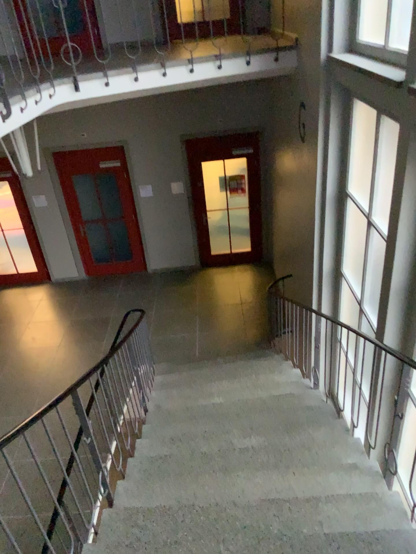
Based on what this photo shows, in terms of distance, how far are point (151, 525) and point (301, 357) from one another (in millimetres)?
2777

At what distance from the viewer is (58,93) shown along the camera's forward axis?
4.10 meters

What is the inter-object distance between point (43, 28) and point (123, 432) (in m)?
3.29

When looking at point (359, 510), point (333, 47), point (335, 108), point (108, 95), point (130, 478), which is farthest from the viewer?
point (108, 95)

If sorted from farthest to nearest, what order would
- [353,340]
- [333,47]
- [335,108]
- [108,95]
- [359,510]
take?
[108,95], [335,108], [333,47], [353,340], [359,510]

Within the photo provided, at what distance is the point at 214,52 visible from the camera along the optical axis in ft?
14.9

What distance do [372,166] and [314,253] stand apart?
55.0 inches

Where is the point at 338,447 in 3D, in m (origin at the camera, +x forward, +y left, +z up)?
(3.13, -0.89, -1.21)

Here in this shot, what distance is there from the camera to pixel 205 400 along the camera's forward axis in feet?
14.1

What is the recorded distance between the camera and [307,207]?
478 centimetres

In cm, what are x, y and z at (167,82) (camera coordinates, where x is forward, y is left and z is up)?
(456, 40, 188)

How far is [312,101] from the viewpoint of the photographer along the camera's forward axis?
4.18m

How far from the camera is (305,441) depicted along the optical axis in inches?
128

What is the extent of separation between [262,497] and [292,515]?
23 cm

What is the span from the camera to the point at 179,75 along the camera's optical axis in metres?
4.57

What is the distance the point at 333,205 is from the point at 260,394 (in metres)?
1.92

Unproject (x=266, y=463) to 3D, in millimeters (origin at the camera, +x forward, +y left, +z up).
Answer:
(2971, -385, -1246)

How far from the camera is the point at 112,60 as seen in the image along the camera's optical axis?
14.4ft

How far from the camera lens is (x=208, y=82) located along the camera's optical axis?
183 inches

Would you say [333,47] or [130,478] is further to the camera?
[333,47]

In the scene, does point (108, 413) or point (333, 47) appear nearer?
point (108, 413)

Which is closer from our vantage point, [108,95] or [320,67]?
[320,67]

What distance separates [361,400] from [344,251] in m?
1.64
